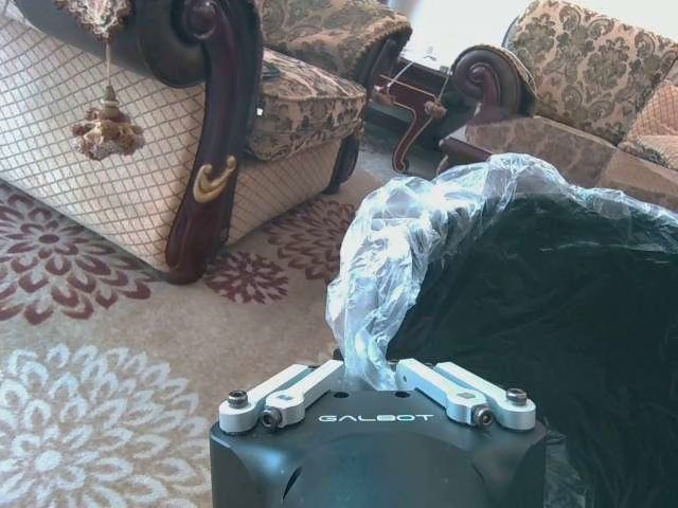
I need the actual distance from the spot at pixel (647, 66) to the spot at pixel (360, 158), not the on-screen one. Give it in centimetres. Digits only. 142.3
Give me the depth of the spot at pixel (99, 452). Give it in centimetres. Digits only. 61.2
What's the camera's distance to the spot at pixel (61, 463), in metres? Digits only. 0.587
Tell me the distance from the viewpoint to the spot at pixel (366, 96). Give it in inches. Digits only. 50.6
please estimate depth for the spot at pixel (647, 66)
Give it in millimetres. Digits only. 1961
